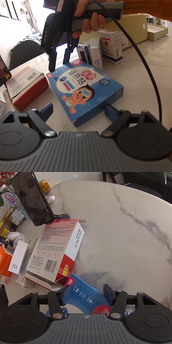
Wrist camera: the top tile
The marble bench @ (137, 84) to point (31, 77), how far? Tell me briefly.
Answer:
Somewhere around 24.9 centimeters.
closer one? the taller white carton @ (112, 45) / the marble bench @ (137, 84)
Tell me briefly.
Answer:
The marble bench.
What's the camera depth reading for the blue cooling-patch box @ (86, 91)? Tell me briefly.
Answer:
That's 17.3 centimeters.
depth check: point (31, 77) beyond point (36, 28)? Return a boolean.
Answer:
false
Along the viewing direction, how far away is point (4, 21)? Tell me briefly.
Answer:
About 91.8 centimeters from the camera.
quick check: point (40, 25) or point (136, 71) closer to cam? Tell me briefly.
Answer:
Point (136, 71), I think.
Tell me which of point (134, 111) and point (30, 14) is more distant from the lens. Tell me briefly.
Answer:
That's point (30, 14).
